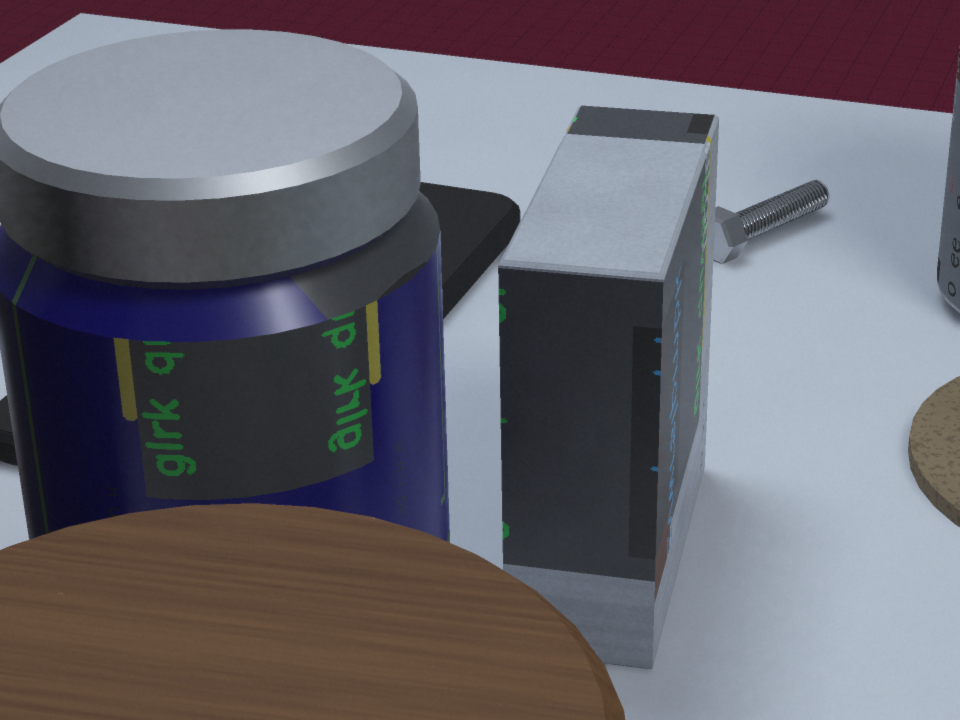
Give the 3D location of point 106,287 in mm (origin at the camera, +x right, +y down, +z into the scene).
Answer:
(-47, -9, 254)

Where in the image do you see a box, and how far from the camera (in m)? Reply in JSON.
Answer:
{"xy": [609, 371], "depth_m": 0.350}

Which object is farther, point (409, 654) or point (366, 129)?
point (366, 129)

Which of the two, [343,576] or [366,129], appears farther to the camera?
[366,129]

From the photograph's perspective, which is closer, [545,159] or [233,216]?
[233,216]

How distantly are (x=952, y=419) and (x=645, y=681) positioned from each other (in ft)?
0.373

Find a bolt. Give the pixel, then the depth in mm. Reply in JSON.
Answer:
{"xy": [764, 218], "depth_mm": 533}

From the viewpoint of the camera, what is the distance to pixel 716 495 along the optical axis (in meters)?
0.432

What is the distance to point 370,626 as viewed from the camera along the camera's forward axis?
0.612 feet

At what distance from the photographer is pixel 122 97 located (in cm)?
26.8

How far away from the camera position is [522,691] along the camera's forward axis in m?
0.178

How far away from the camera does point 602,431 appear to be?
35.6 cm

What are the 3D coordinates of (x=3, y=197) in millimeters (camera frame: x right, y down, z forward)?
(-61, -21, 259)

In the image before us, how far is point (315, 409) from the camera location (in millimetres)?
259

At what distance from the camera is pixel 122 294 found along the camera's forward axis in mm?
253

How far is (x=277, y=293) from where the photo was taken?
0.253 meters

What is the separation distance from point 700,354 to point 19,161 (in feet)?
0.618

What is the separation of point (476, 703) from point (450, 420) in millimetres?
285

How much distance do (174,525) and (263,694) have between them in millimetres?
29
